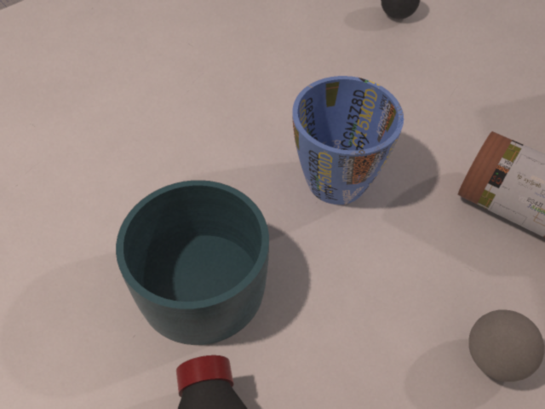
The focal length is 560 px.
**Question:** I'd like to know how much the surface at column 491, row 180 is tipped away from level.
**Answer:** 57 deg

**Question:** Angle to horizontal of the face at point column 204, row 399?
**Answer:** 26 deg

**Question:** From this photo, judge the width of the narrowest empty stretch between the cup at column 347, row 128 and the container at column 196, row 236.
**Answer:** 0.051 m

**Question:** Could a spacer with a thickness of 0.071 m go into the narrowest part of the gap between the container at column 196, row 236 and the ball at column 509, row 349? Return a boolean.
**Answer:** true

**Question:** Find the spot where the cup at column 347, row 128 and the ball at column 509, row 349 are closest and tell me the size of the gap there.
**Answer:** 0.112 m

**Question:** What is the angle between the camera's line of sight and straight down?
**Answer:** 37 deg

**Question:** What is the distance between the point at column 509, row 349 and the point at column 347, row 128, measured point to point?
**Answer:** 0.189 m

